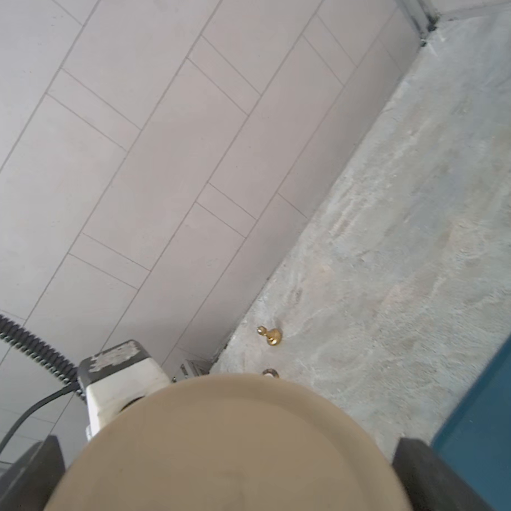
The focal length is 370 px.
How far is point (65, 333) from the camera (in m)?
0.63
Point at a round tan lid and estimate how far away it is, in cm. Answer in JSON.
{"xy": [288, 497], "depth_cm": 7.5}
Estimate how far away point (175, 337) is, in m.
0.71
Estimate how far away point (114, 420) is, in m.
0.09
